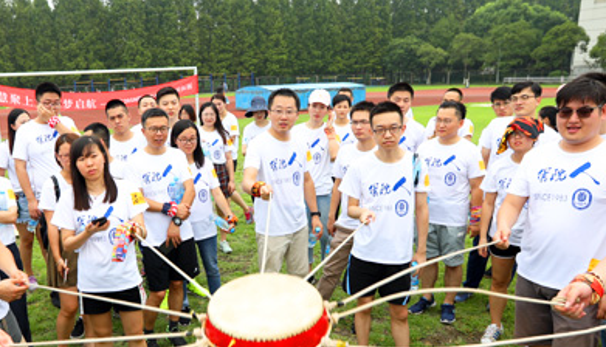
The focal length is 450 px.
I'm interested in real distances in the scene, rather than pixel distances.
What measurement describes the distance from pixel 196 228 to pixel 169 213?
79 cm

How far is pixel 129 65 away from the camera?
159 feet

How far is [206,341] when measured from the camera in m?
1.91

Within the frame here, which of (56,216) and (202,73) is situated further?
(202,73)

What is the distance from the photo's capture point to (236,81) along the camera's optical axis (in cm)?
4935

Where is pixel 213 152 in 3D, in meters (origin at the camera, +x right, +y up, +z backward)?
(-1.37, 0.31, -6.66)

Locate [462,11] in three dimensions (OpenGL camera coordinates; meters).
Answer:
(22.76, 23.71, -73.95)

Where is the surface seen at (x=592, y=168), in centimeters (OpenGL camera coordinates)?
(181, 2, -326)

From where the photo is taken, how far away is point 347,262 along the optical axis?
4.58 meters

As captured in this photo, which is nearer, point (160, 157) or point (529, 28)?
point (160, 157)

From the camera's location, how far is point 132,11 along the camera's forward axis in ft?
162

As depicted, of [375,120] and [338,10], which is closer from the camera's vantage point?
[375,120]

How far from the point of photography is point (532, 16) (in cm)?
6541

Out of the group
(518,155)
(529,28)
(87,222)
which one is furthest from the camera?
(529,28)

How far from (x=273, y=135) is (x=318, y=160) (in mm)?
1594

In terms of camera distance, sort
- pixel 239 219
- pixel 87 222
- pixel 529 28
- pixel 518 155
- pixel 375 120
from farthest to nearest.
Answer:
pixel 529 28
pixel 239 219
pixel 518 155
pixel 375 120
pixel 87 222

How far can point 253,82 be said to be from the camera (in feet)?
168

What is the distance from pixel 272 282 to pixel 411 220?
201cm

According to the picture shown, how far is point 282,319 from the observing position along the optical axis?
6.30ft

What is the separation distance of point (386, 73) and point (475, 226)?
57.7 metres

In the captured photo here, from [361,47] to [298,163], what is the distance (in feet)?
192

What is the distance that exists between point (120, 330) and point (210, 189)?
6.25ft

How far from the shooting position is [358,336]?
4.18 metres
